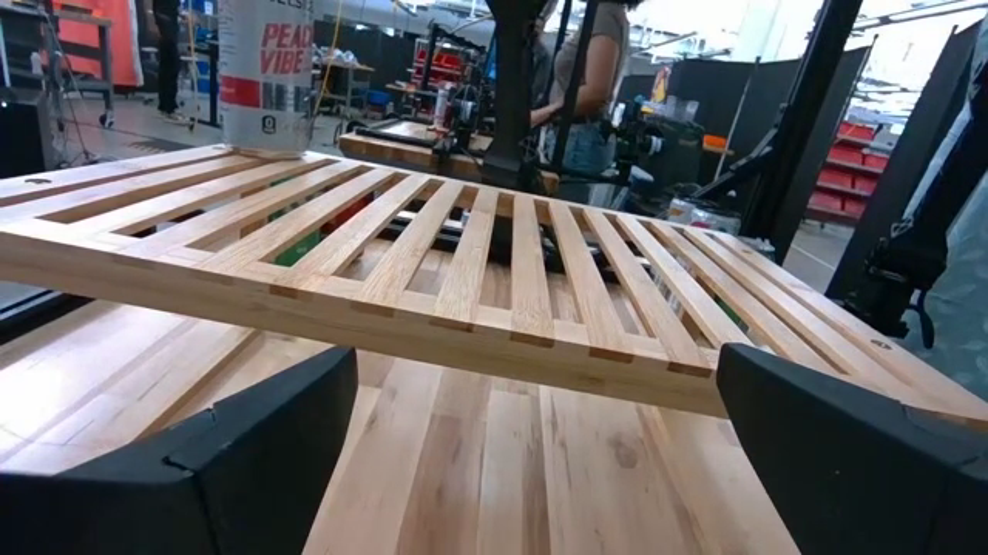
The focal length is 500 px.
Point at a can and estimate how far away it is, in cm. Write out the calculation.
Position in the image: (266, 70)
Endpoints: (220, 77), (311, 78)
Apparent size = sqrt((311 - 220)^2 + (78 - 77)^2) = 91 px
Real size ≈ 5.6 cm
Distance = focal length * real size / apparent size = 500 * 5.6 / 91 = 30.8 cm
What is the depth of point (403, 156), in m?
1.832
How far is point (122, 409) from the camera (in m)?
0.328
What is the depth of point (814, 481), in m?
0.080
